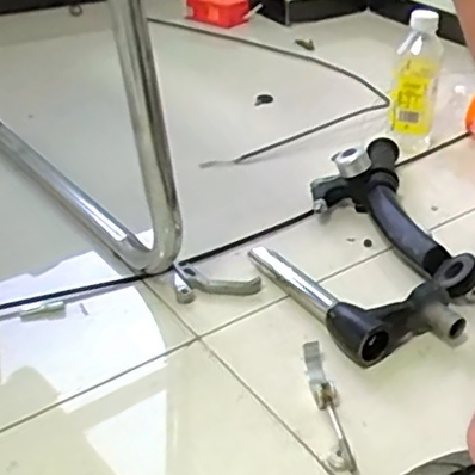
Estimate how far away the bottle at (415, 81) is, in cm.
85.1
